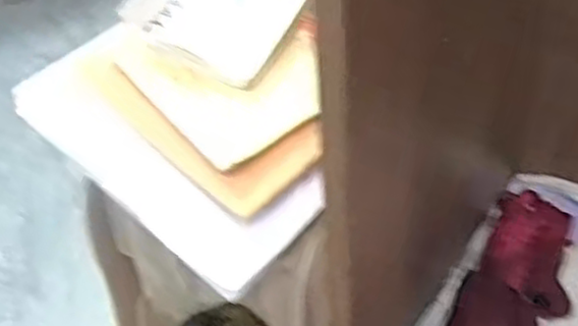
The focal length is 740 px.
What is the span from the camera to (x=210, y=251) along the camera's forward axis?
0.471 metres

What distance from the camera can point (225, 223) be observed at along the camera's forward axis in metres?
0.473

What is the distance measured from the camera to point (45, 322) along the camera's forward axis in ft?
3.958

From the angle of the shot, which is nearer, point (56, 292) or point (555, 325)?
point (555, 325)

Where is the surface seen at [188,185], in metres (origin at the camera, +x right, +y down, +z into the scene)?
(-0.065, 0.015, 0.482)

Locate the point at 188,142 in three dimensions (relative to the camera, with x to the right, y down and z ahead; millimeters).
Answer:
(-66, -14, 491)

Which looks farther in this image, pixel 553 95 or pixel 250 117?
pixel 553 95

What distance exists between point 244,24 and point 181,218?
15.7 centimetres

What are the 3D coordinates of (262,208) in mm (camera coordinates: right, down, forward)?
(-17, 29, 474)

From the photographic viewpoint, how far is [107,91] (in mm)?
513

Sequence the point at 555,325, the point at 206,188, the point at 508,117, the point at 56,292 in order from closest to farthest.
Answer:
the point at 206,188 < the point at 555,325 < the point at 508,117 < the point at 56,292

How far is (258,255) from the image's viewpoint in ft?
1.555

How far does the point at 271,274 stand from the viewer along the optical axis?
0.523 m

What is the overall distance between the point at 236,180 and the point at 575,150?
373mm

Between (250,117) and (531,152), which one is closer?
(250,117)

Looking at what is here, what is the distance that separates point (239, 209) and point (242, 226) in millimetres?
14

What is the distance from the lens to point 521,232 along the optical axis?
634 millimetres

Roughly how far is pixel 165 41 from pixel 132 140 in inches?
3.31

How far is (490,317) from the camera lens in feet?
1.852

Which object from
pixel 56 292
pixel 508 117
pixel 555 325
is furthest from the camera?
pixel 56 292

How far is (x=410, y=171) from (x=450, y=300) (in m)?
0.138

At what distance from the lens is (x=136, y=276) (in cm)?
65.2

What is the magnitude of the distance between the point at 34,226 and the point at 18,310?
0.580 feet
